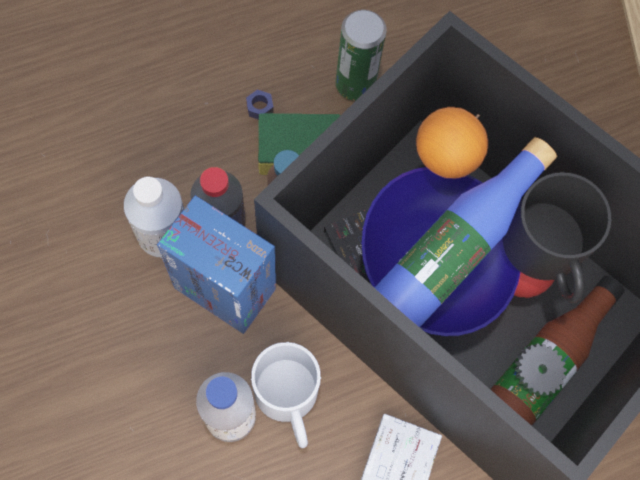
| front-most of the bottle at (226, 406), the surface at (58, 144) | bottle at (226, 406) |
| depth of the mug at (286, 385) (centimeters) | 101.2 |
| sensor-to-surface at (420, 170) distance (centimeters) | 96.2 |
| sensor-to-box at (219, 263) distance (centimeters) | 89.6 |
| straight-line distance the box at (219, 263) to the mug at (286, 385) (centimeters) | 19.5 |
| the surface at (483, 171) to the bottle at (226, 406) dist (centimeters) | 47.0 |
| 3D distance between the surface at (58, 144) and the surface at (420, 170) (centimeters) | 46.5 |
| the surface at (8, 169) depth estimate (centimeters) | 109.3 |
